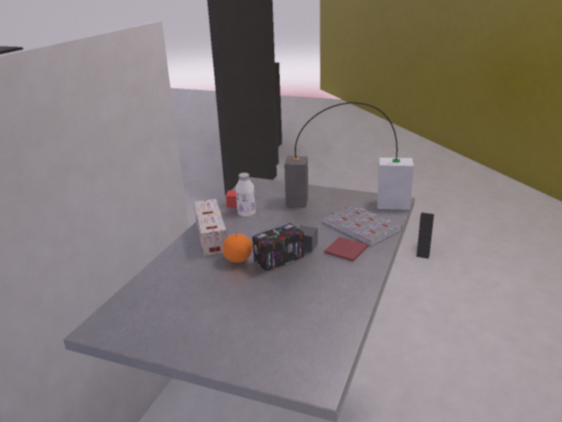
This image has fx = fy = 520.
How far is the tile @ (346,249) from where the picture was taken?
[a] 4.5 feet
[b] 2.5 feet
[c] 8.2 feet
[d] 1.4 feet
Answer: a
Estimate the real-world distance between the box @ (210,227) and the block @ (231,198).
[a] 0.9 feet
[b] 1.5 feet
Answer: a
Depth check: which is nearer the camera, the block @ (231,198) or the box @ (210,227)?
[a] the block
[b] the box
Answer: b
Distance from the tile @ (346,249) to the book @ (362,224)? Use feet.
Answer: 0.4 feet
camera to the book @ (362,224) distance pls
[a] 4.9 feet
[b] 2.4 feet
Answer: a
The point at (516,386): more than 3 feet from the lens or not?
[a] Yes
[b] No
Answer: a
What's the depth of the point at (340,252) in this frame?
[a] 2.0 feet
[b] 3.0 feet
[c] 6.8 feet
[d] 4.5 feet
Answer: d
